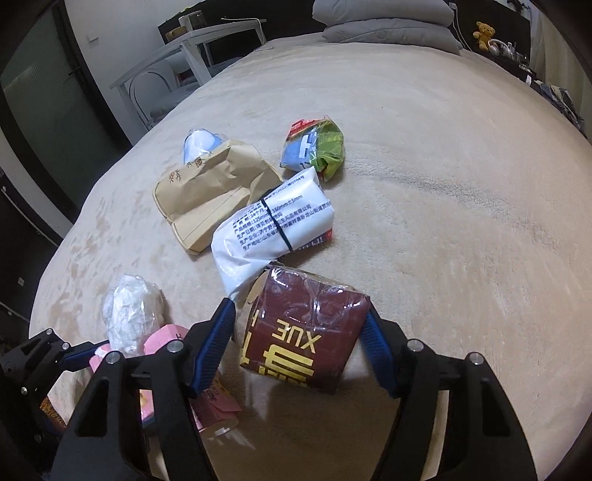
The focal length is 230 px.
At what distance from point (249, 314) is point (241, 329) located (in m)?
0.01

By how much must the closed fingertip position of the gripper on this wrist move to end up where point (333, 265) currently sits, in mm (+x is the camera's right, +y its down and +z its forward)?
(22, -25, 2)

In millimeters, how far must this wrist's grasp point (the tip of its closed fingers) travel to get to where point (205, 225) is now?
78

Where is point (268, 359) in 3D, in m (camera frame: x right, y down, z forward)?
(-0.011, 0.051, 0.093)

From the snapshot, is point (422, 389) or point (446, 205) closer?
point (422, 389)

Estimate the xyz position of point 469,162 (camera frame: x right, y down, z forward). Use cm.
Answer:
(15.8, -7.5, 14.7)

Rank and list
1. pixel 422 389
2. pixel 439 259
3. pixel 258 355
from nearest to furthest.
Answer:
pixel 422 389, pixel 258 355, pixel 439 259

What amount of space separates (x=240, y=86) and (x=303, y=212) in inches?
17.39

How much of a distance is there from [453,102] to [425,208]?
23.6cm

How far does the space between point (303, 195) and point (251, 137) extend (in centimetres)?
15.0

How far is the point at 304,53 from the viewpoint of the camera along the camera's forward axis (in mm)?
554

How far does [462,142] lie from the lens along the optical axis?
163 mm

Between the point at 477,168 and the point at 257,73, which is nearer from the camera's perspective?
the point at 477,168

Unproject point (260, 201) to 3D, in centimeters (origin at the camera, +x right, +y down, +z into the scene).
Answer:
(-1.8, -2.5, 12.5)

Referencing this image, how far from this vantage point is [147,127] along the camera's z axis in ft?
3.26

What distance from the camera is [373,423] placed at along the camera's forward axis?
0.08 m

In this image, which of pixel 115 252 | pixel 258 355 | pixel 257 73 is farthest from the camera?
pixel 257 73

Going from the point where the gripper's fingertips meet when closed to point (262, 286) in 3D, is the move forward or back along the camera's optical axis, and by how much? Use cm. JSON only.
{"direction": "back", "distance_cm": 2.3}

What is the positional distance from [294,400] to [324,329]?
0.151 feet

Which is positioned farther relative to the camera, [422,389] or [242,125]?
[242,125]

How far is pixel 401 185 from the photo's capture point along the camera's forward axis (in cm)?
14.9

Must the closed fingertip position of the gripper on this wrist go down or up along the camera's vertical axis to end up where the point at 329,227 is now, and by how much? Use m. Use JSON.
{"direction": "up", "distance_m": 0.046}

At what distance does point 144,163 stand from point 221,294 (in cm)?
26.5

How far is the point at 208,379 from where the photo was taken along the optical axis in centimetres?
7.2

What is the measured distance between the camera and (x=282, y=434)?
0.285ft

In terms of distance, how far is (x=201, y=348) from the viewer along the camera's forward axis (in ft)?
0.25

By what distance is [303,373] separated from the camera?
0.292ft
